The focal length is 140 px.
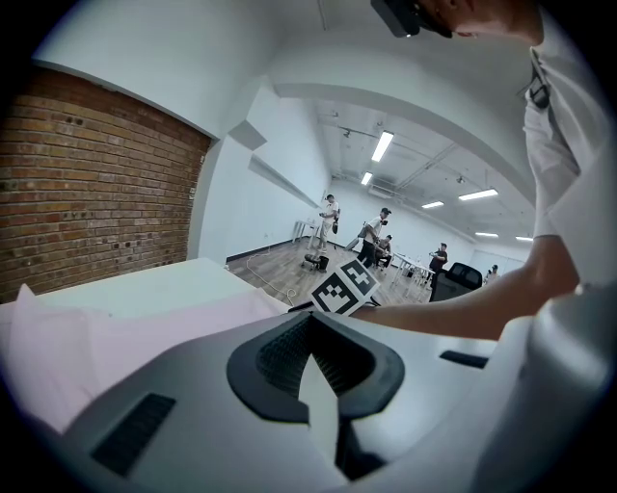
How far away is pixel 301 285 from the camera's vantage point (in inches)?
82.61

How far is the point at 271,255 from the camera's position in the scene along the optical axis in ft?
9.392

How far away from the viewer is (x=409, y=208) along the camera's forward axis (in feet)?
16.207

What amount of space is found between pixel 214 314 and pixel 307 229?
5.456 metres

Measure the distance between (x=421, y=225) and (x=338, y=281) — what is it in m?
6.526

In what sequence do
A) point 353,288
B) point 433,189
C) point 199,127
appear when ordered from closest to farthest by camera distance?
point 353,288, point 199,127, point 433,189

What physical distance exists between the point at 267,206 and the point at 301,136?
1479mm

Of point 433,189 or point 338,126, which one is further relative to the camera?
point 433,189

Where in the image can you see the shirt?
[145,328]

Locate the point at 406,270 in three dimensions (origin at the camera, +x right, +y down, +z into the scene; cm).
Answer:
(362.7, 103.8, 473.3)

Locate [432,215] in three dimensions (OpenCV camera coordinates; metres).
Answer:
(4.953, -1.077, 4.717)

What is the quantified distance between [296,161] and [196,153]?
1.950 meters

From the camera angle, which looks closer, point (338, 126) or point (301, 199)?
point (338, 126)

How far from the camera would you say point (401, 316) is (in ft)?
0.549

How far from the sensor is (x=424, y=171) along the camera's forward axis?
3135 millimetres

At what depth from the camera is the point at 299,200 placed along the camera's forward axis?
12.757 ft

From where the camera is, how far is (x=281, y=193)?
2.841 meters

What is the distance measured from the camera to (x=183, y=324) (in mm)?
182
